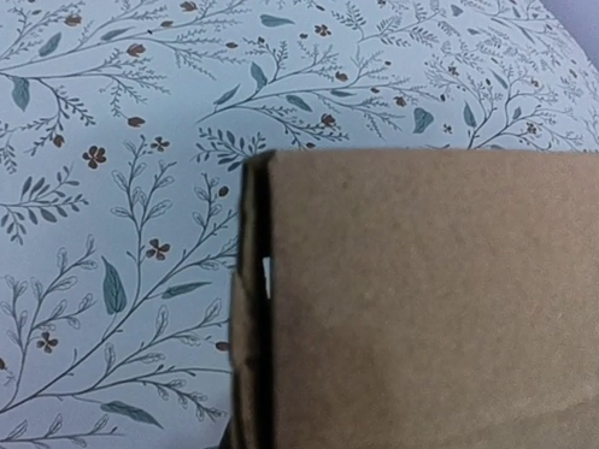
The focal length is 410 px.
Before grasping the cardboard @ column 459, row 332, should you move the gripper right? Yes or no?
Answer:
yes
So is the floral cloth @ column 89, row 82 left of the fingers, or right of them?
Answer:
left
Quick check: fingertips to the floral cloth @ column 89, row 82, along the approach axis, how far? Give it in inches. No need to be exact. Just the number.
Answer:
9
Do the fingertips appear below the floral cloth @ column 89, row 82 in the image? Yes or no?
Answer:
yes
